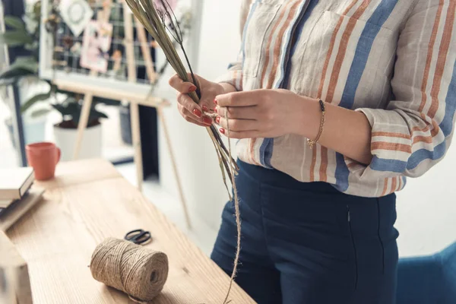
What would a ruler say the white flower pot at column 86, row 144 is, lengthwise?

It's 20.8 cm long.

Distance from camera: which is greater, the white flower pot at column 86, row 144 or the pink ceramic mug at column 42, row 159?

It's the white flower pot.

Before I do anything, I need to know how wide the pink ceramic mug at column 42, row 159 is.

The pink ceramic mug at column 42, row 159: about 8.4 cm.

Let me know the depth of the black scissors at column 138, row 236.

It's about 154.4 cm away.

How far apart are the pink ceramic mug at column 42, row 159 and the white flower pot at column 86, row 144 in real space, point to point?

Just about 135.5 cm.

